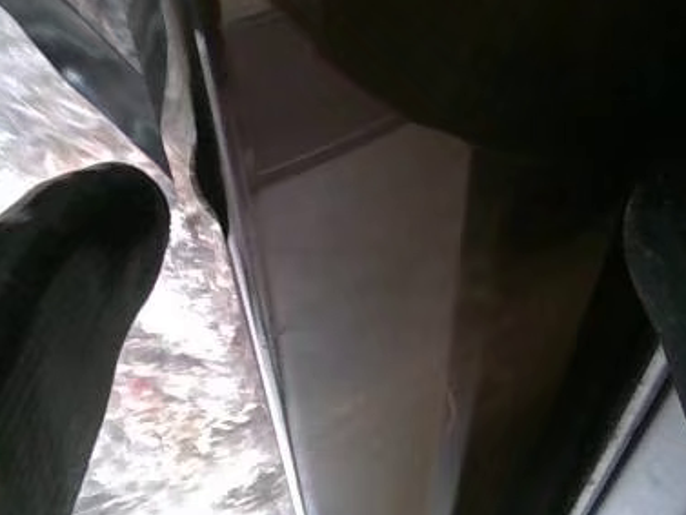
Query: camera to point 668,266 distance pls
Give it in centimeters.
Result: Its depth is about 8.5 centimeters.
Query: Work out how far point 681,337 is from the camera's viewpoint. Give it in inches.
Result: About 3.3 inches.
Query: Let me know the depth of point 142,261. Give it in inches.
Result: I'd say 3.5 inches.
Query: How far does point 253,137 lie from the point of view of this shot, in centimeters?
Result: 8.4 centimeters, roughly.
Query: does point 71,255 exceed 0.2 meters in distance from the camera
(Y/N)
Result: N
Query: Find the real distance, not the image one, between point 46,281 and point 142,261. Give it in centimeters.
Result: Estimated: 2.1 centimeters.
